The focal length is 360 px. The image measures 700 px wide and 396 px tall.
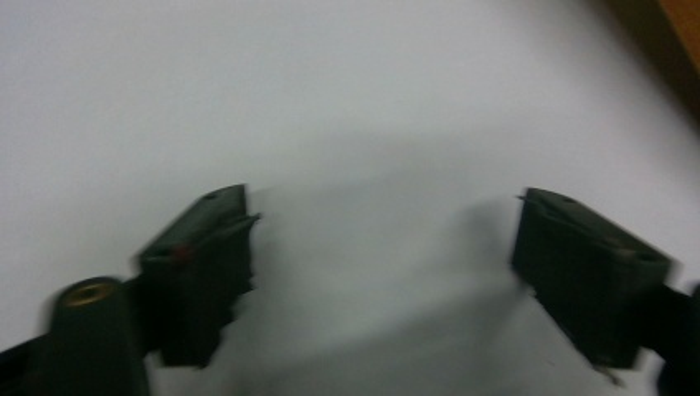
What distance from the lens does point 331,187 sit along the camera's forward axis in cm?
13.0

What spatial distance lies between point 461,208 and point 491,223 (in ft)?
0.037

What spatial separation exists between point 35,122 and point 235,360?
12.3 cm

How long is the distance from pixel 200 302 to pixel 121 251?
71 millimetres

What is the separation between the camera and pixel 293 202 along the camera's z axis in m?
0.128

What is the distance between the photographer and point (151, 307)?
6.8 centimetres

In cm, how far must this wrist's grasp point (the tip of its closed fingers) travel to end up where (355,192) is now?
2.0

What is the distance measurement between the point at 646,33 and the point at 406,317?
0.527 ft

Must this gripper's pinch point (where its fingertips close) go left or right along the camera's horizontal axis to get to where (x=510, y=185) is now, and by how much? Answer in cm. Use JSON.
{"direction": "right", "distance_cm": 4.8}

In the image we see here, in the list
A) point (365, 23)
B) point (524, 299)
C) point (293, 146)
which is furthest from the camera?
point (365, 23)

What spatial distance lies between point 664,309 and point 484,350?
0.192ft

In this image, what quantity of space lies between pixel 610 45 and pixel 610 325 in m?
0.140

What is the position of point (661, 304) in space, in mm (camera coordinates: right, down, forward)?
(54, 18, 61)

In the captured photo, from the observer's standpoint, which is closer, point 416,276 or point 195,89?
point 416,276

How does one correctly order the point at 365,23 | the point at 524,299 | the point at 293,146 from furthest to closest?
the point at 365,23, the point at 293,146, the point at 524,299

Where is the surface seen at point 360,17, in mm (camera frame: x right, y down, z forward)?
(5, -80, 158)

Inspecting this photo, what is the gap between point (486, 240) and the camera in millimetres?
122

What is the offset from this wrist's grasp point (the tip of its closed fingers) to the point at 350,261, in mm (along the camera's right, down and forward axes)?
(-9, 14, 7)

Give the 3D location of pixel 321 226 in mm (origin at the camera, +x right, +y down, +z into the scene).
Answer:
(-10, 10, 125)

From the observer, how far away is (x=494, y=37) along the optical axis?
0.506 feet

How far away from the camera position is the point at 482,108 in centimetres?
14.1

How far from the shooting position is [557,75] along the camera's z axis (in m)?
0.146

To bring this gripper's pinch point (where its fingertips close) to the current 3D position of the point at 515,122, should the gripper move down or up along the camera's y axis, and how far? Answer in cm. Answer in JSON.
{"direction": "up", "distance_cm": 3.7}

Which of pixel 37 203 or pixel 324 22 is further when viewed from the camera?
pixel 324 22

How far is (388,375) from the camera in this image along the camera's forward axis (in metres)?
0.109

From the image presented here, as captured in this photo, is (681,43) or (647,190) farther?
(681,43)

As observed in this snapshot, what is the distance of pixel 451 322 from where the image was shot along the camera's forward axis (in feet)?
0.371
